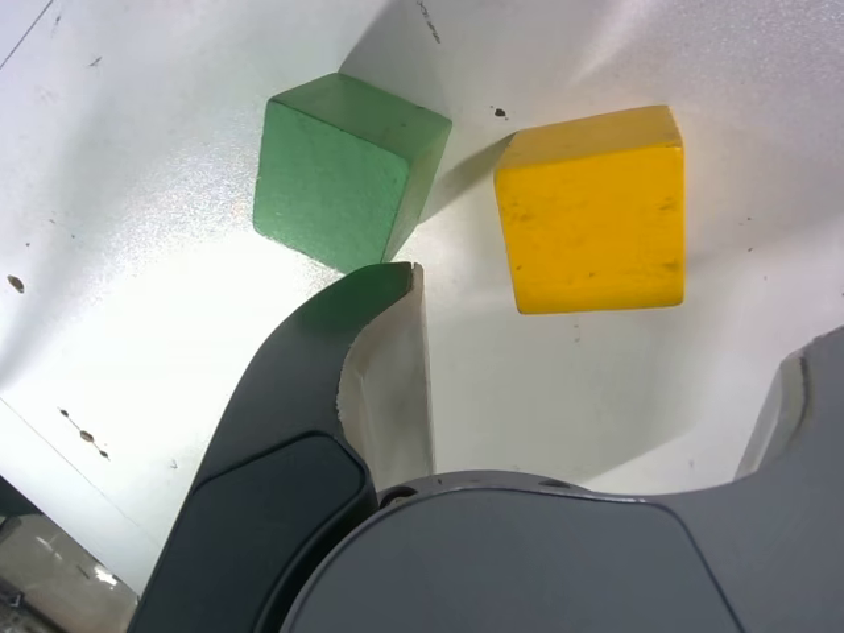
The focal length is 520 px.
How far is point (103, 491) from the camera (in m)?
0.372
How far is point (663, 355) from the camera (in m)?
0.173
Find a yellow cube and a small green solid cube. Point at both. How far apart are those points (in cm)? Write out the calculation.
Yellow cube: at (587, 187), depth ≈ 11.1 cm
Small green solid cube: at (350, 150), depth ≈ 12.5 cm
Difference in the image plane ≈ 5.4 cm
Depth difference = 12.5 - 11.1 = 1.4 cm
Total distance = sqrt(difference in the image plane^2 + depth difference^2) = sqrt(5.4^2 + 1.4^2) = 5.6 cm
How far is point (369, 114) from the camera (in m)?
0.135
